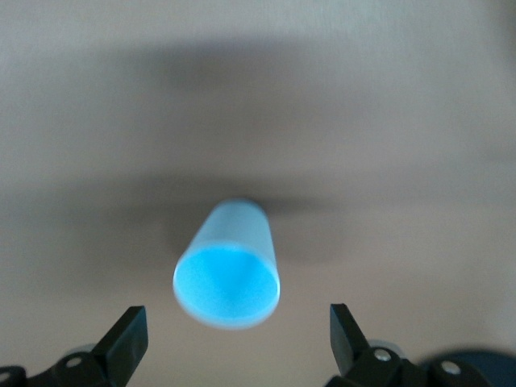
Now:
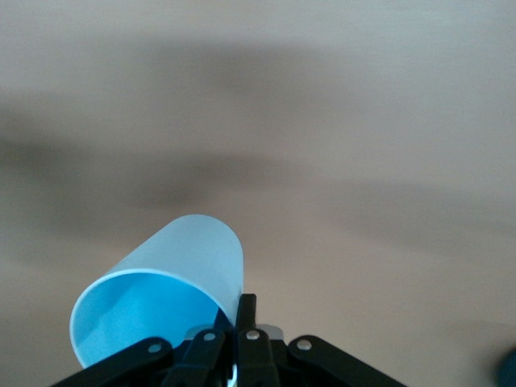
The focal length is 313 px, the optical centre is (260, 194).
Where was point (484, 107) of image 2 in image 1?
[272, 173]
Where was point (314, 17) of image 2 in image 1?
[80, 122]
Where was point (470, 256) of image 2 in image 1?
[324, 304]
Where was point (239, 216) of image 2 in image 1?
[96, 306]
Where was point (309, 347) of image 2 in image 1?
on the gripper
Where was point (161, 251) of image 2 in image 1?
moved
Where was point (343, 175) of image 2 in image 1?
[173, 254]
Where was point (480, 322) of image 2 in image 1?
hidden
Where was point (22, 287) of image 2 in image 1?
out of view
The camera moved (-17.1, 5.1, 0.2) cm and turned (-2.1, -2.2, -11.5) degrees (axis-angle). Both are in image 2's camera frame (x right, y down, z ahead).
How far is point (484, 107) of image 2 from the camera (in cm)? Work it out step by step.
Same point in image 1: (272, 173)
Lens distortion: small
Corrected for the turn = (272, 173) rotated by (2.1, 2.2, 11.5) degrees = (289, 165)
Disparity in x = 289 − 484 = -195 px
Pixels from centre = 289 − 260 = 29 px
Depth = (focal length × move right − pixels from centre × move ahead) / disparity = (313 × (-17.1) − 29 × 0.2) / (-195) = (-5352.3 − 5.8) / (-195) = -5358.1 / (-195) = 27.5 cm
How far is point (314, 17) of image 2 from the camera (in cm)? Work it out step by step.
Same point in image 1: (80, 122)
Lens distortion: small
Corrected for the turn = (80, 122) rotated by (2.1, 2.2, 11.5) degrees = (112, 78)
Disparity in x = 112 − 314 = -202 px
Pixels from centre = 112 − 260 = -148 px
Depth = (focal length × move right − pixels from centre × move ahead) / disparity = (313 × (-17.1) − (-148) × 0.2) / (-202) = (-5352.3 − (-29.6)) / (-202) = -5322.7 / (-202) = 26.3 cm
